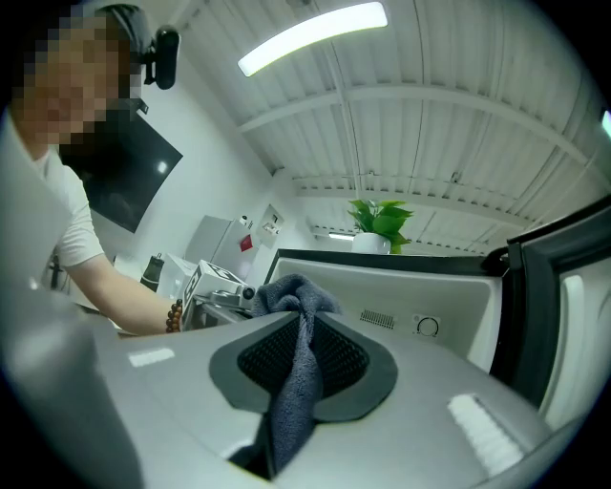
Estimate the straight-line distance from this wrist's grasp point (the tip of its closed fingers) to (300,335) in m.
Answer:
0.021

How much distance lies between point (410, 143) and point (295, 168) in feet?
5.958

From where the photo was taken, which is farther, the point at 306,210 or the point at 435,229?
the point at 306,210

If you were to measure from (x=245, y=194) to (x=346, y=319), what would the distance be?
223.5cm

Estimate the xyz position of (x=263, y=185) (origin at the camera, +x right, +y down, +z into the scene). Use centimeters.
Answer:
(-73.1, -92.3, 223.9)

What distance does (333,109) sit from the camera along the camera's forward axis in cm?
127.7

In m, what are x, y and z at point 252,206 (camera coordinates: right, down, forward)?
(-0.847, -0.540, 2.119)

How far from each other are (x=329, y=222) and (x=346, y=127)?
8.087 ft

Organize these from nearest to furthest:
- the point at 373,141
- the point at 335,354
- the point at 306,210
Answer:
the point at 335,354 < the point at 373,141 < the point at 306,210

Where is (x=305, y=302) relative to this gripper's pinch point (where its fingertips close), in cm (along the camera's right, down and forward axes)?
(0.5, -0.5, 0.2)

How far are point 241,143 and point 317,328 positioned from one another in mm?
2418

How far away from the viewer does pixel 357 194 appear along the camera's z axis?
2.135 m

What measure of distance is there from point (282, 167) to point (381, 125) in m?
1.782

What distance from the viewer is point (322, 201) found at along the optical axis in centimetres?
295.2

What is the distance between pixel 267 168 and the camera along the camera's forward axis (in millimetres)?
2295

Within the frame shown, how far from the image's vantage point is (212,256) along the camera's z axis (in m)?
1.190

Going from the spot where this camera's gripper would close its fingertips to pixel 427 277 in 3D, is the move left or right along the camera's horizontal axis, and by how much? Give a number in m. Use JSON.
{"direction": "right", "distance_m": 0.140}

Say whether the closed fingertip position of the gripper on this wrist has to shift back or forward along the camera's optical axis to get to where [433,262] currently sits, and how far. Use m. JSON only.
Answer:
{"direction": "forward", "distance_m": 0.024}

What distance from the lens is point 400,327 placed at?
0.885ft

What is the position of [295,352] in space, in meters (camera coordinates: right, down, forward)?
(-0.009, 0.085, 0.094)

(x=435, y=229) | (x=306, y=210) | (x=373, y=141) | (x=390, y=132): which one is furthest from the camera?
(x=306, y=210)

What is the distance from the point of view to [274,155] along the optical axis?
2226 mm

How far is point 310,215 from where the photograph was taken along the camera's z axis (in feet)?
11.889

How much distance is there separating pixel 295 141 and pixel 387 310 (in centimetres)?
228.9

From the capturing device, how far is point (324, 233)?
3.917 metres

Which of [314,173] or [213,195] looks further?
[314,173]

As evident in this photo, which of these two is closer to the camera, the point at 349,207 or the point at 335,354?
the point at 335,354
